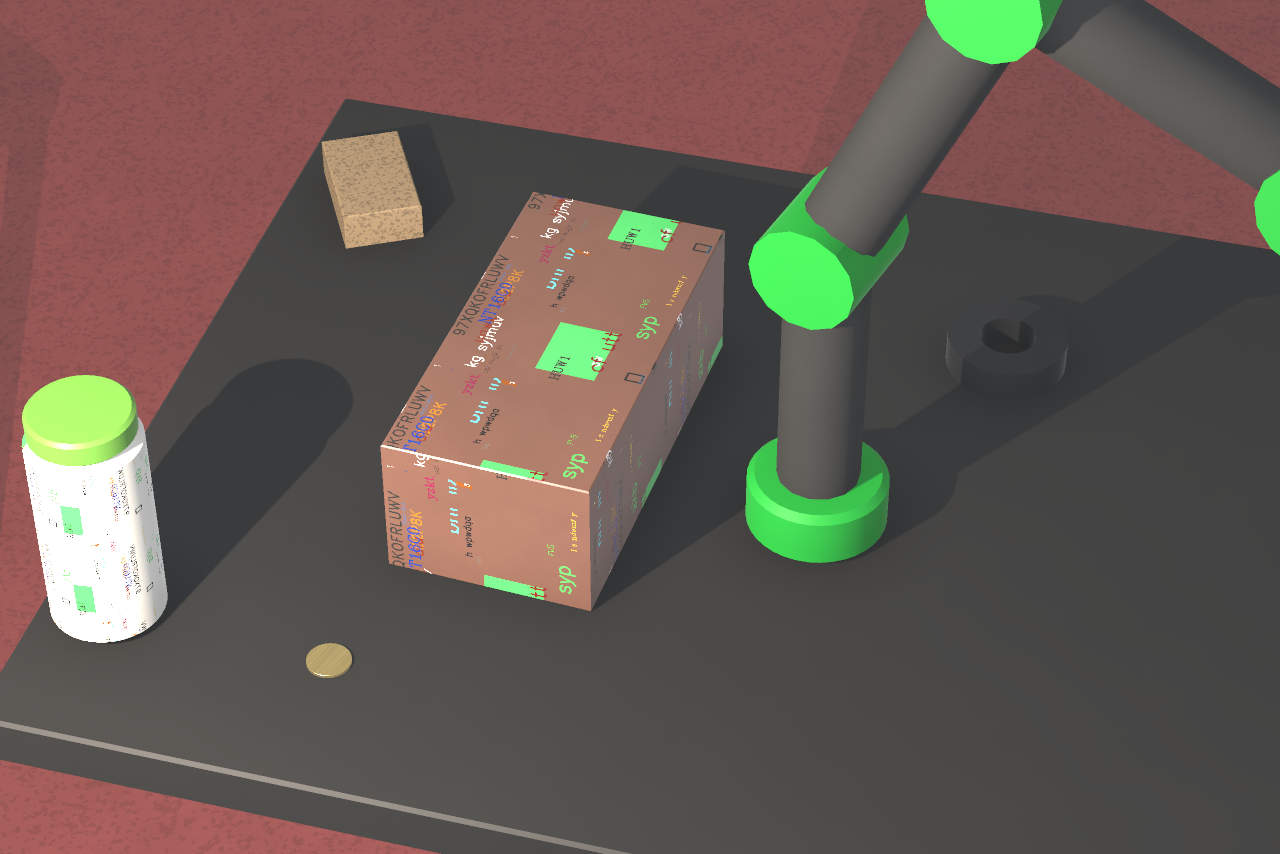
Question: Distance of the jar at <94, 508> from the lens?
1) 0.19 metres
2) 0.39 metres
3) 0.78 metres
4) 1.58 metres
Answer: 4) 1.58 metres

Question: I want to know how far the box at <555, 400> is from the coin at <329, 660>.
1) 0.31 metres
2) 0.94 metres
3) 0.18 metres
4) 0.54 metres
Answer: 3) 0.18 metres

Question: What is the depth value of the coin at <329, 660>?
1) 15.64 metres
2) 3.47 metres
3) 7.37 metres
4) 1.63 metres
Answer: 4) 1.63 metres

